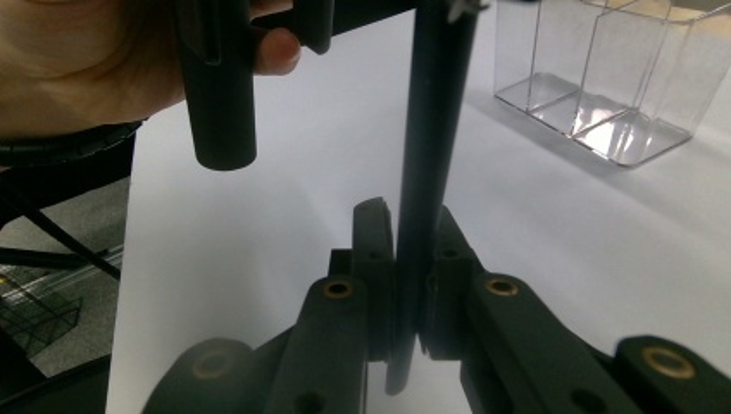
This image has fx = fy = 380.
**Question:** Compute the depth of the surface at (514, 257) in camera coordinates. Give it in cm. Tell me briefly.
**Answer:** Around 19.3 centimeters.

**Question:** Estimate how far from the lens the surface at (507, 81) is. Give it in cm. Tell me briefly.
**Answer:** 28.2 centimeters, roughly.

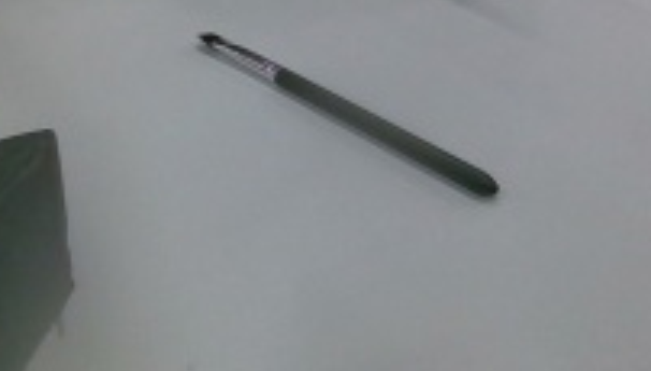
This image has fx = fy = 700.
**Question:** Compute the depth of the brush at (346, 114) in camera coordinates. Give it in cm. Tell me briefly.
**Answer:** Around 25.8 centimeters.

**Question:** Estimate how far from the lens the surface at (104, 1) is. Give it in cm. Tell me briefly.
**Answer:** 34.4 centimeters, roughly.

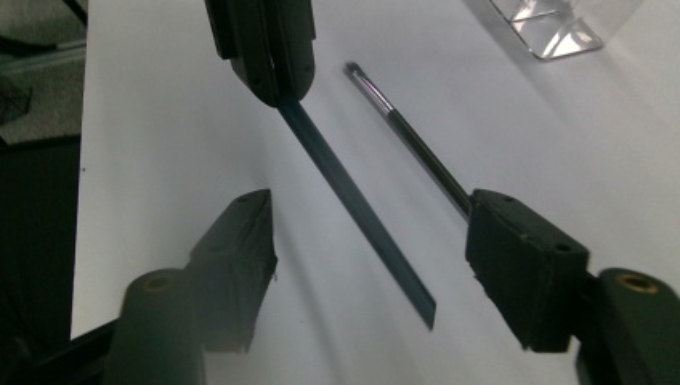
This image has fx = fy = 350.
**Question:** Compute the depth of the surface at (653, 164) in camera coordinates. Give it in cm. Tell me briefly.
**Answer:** Around 20.6 centimeters.

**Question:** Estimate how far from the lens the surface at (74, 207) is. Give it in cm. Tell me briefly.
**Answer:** 32.2 centimeters, roughly.

